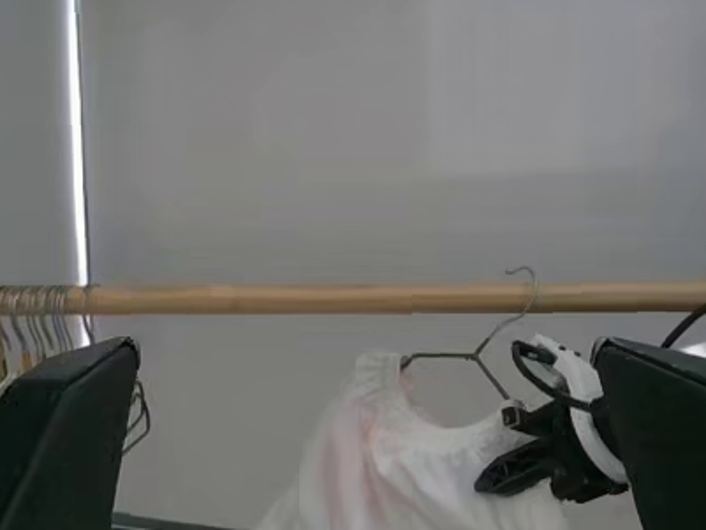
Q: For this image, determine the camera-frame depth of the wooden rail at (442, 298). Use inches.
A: 25.9
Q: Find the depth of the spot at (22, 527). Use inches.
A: 2.4
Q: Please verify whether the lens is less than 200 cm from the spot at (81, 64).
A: Yes.
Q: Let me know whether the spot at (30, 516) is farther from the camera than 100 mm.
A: No.
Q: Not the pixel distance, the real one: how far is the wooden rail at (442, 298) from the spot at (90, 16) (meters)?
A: 0.812
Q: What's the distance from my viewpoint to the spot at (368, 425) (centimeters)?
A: 56.0
